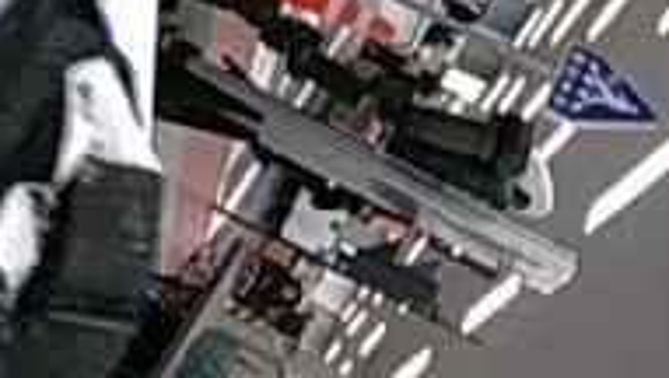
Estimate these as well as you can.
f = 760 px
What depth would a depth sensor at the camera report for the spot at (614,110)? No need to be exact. About 3.9 m.
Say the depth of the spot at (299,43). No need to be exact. About 1.9 m.
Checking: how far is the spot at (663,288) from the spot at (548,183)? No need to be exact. About 2.7 m.
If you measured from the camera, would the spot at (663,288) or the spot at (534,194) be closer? The spot at (534,194).
